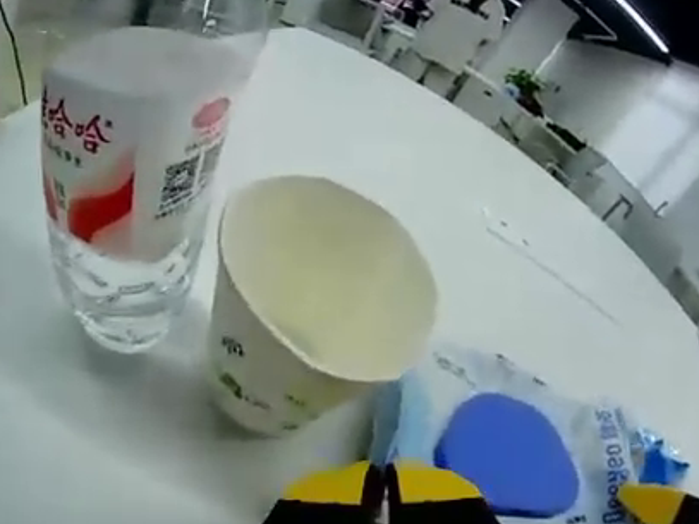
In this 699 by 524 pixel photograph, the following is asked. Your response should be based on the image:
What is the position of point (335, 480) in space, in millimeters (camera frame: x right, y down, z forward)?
(-5, 59, 87)

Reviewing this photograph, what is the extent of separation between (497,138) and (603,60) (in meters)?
5.20

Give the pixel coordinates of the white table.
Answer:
(9, 409)

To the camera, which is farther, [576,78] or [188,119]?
[576,78]

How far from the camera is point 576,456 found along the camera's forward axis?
0.586 ft

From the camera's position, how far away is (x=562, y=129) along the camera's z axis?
2882 mm

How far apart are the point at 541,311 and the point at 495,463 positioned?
8.02 inches

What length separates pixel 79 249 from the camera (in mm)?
85

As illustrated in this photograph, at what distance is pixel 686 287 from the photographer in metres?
1.55

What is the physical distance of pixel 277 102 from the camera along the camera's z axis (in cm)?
36.5

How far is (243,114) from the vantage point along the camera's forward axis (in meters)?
0.31

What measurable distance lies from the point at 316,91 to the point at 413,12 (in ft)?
9.82

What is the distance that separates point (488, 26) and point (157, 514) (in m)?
2.67

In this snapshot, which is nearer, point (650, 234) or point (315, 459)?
point (315, 459)

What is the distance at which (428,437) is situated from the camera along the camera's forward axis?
0.501ft

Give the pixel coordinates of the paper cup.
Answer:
(311, 306)

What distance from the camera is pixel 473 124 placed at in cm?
76.3

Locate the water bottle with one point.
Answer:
(138, 170)

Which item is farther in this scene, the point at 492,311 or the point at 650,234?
the point at 650,234

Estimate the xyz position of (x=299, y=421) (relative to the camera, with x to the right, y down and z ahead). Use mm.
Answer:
(-18, 54, 116)
